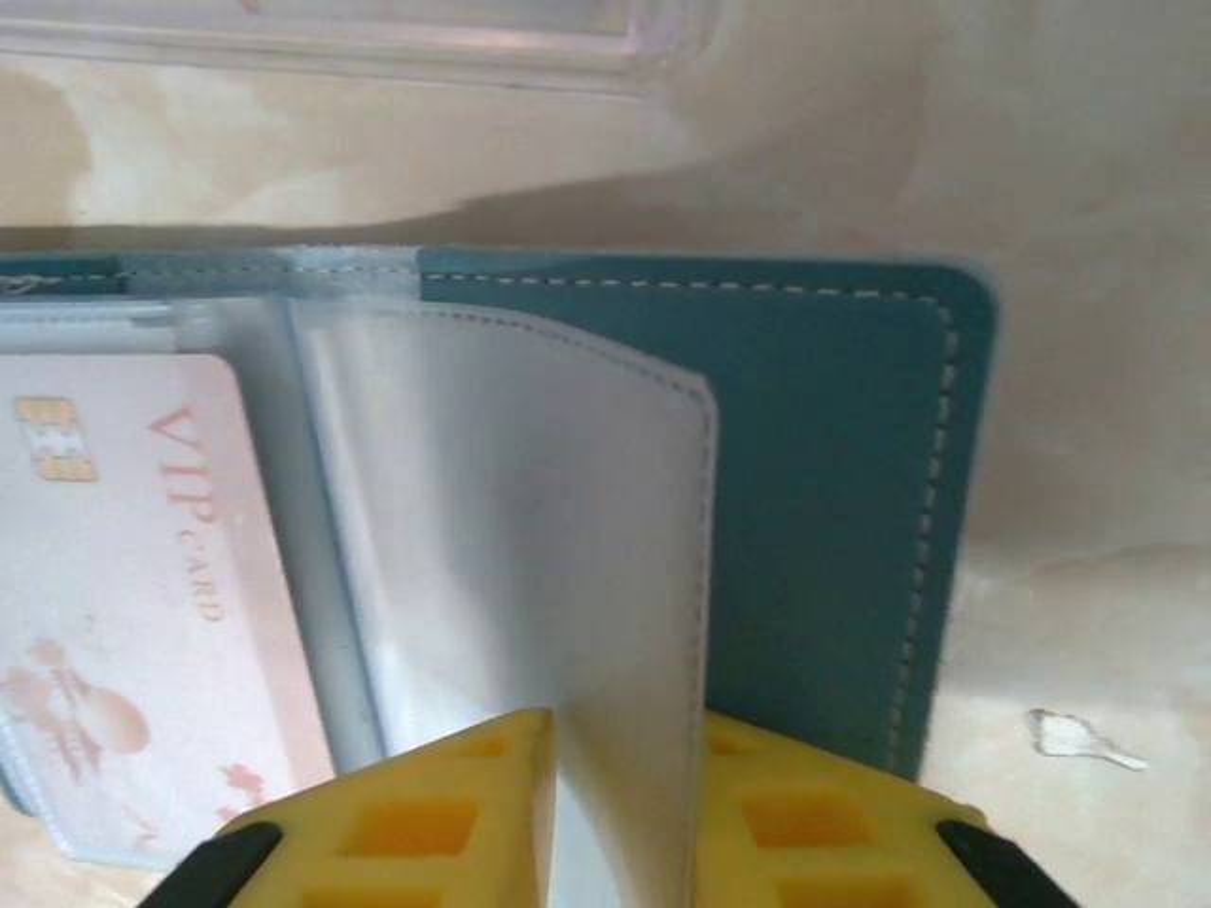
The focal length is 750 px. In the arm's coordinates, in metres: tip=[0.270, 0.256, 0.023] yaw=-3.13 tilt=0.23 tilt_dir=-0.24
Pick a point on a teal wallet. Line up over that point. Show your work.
Teal wallet: pixel (842, 369)
Going straight down, the gripper lands at: (610, 743)
Gap right in the image ~ 0.024 m
Gap up in the image ~ 0.049 m
Image right, in the arm's axes = (cos(yaw), sin(yaw)) = (cos(-3.13), sin(-3.13)) = (-1.000, -0.012)
Image up, in the arm's axes = (-sin(yaw), cos(yaw)) = (0.012, -1.000)
Move = gap right * image right + gap up * image up = 0.024 * (-1.000, -0.012) + 0.049 * (0.012, -1.000) = (-0.023, -0.049) m
New position = tip + move = (0.270, 0.256) + (-0.023, -0.049) = (0.247, 0.207) m
Length of the move = sqrt((-0.023)**2 + (-0.049)**2) = 0.054 m
Lined up before the move (within 0.02 m)? 0.054 >= 0.02, so no
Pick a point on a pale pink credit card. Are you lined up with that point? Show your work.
Pale pink credit card: pixel (157, 695)
Going straight down, the gripper lands at: (610, 743)
Gap right in the image ~ -0.067 m
Gap up in the image ~ -0.003 m
Image right, in the arm's axes = (cos(yaw), sin(yaw)) = (cos(-3.13), sin(-3.13)) = (-1.000, -0.012)
Image up, in the arm's axes = (-sin(yaw), cos(yaw)) = (0.012, -1.000)
Move = gap right * image right + gap up * image up = -0.067 * (-1.000, -0.012) + (-0.003) * (0.012, -1.000) = (0.067, 0.004) m
New position = tip + move = (0.270, 0.256) + (0.067, 0.004) = (0.337, 0.260) m
Length of the move = sqrt(0.067**2 + 0.004**2) = 0.067 m
Lined up (within 0.02 m)? 0.067 >= 0.02, so no
